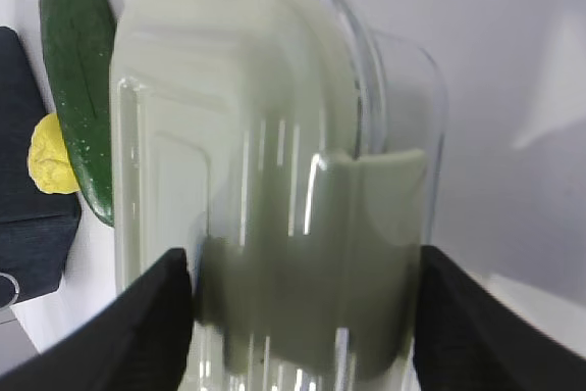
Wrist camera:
Q: the cucumber relative to the jaws, all three axes please
A: left 0.120 metres / up 0.036 metres / forward 0.194 metres
Q: Measured only along the gripper's pointing direction, how far away from the fingertips is the lumpy yellow lemon?
A: ~0.191 metres
Q: If I wanted my jaws lined up with the lumpy yellow lemon, how far would I slide sideways?
A: left 0.151 metres
